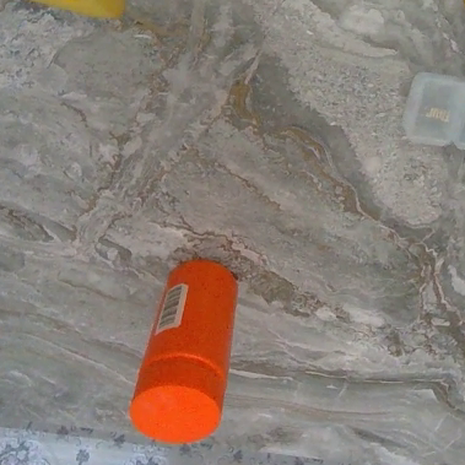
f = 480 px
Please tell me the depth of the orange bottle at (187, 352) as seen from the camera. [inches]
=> 10.7 in
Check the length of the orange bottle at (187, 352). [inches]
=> 4.6 in
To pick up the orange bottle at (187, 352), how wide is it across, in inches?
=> 2.0 in
